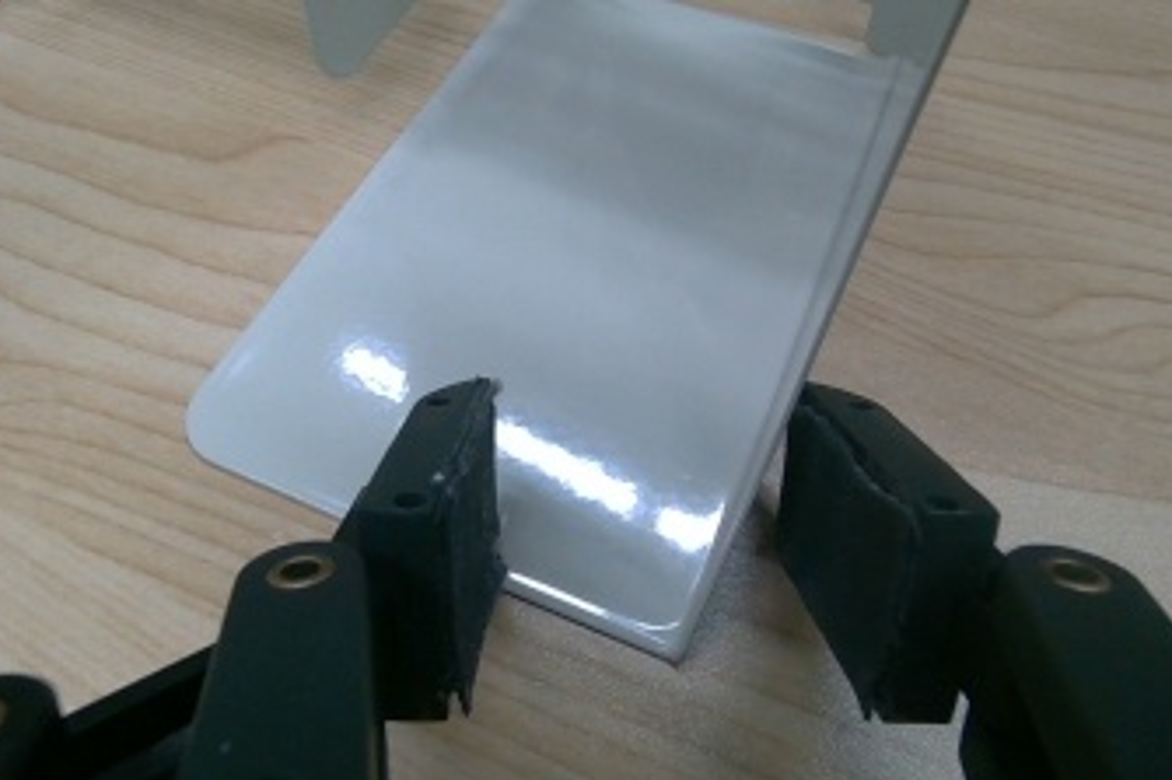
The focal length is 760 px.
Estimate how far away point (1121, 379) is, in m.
0.122
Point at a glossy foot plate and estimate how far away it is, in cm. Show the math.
Pixel: (589, 246)
Endpoints: (394, 149), (821, 334)
Span in the image = √((821 − 394)² + (334 − 149)²) = 465 px
Physical span ≈ 8.9 cm
Depth = focal length × physical span ÷ span in the image = 760 × 8.9 ÷ 465 = 14.5 cm
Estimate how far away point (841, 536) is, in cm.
8.1
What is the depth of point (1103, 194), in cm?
14.3
